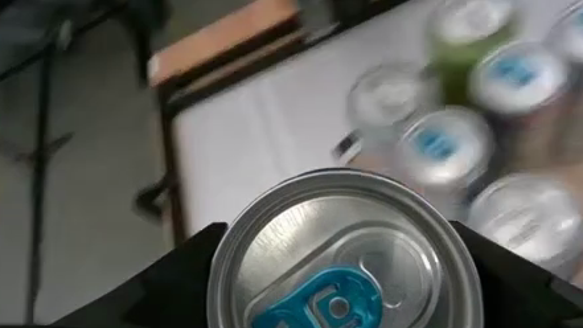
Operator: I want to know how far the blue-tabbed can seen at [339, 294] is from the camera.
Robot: Roughly 0.080 m.
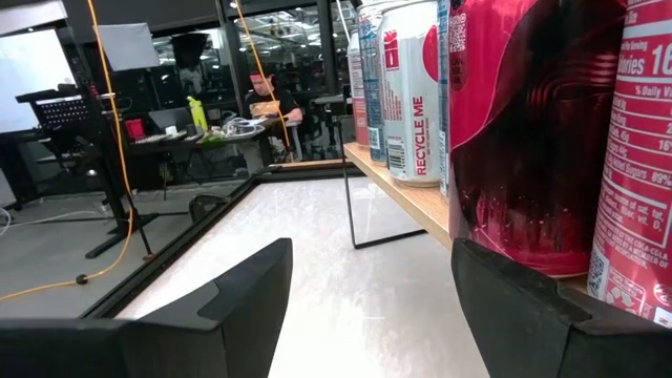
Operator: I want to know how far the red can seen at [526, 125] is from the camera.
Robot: Roughly 0.118 m.
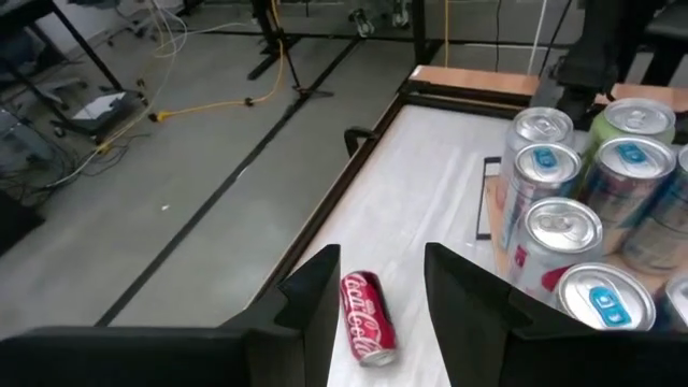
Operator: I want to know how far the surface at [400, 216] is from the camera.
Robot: Roughly 0.643 m.
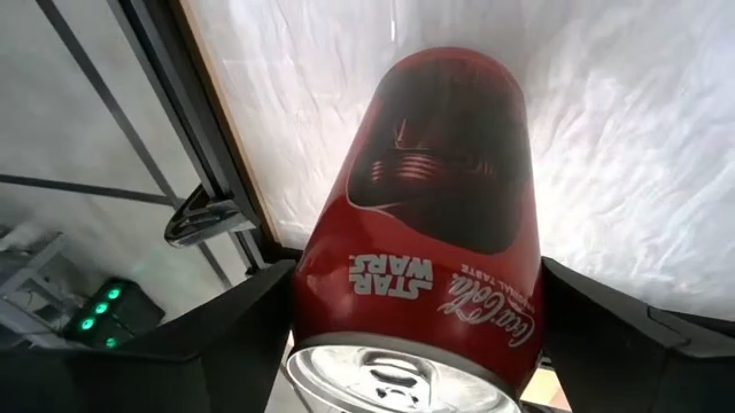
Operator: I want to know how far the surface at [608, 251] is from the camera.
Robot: Roughly 0.203 m.
